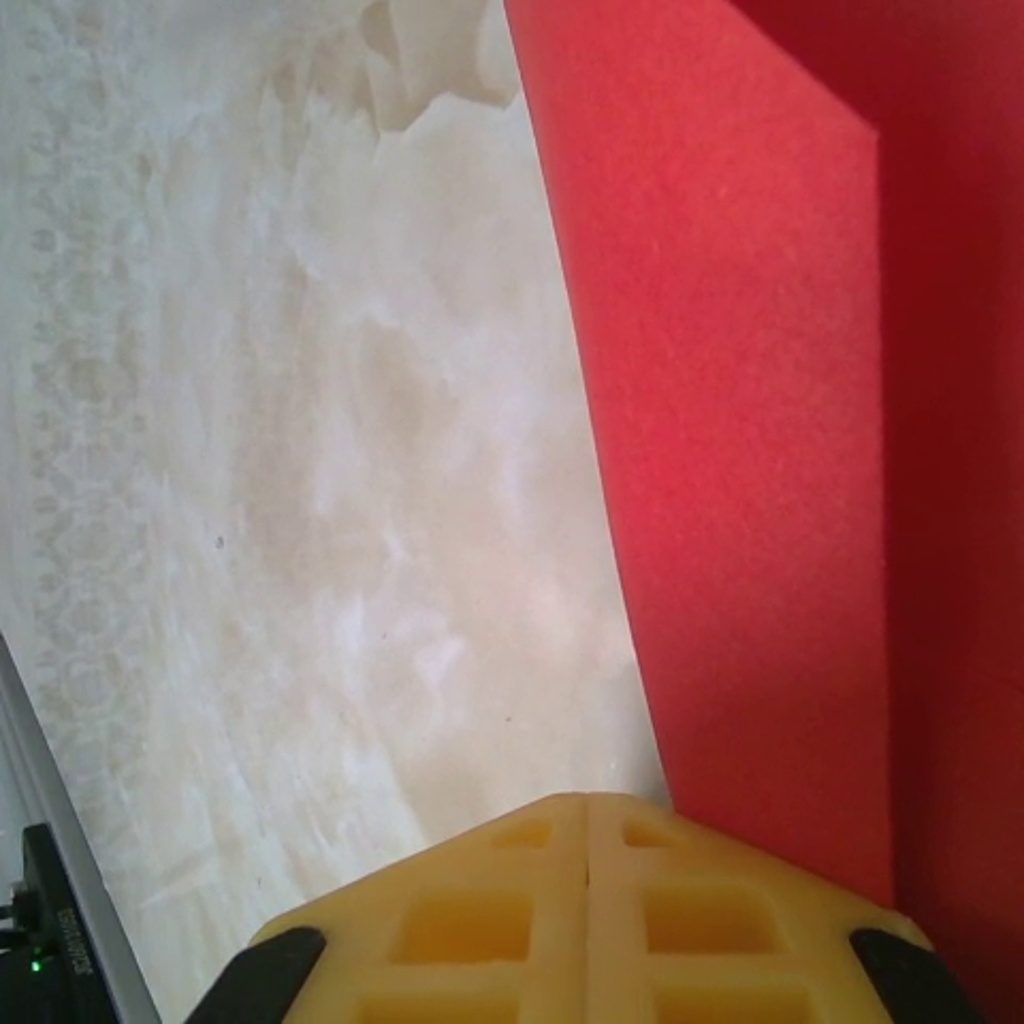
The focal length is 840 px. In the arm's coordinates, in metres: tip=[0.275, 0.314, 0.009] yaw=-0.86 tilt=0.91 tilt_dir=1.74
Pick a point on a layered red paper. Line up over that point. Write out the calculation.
Layered red paper: pixel (760, 429)
Going straight down, the gripper lands at: (628, 825)
Offset right in the picture ≈ 0.025 m
Offset up in the picture ≈ 0.044 m
Picture right, in the arm's axes = (cos(yaw), sin(yaw)) = (cos(-0.86), sin(-0.86)) = (0.652, -0.758)
Picture up, in the arm's axes = (-sin(yaw), cos(yaw)) = (0.758, 0.652)
Move = offset right × picture right + offset up × picture up = 0.025 × (0.652, -0.758) + 0.044 × (0.758, 0.652) = (0.050, 0.010) m
Goal = tip + move = (0.275, 0.314) + (0.050, 0.010) = (0.325, 0.324) m
Length of the move = √(0.050² + 0.010²) = 0.051 m
Lined up to begin with (within 0.02 m)? 0.051 ≥ 0.02, so no
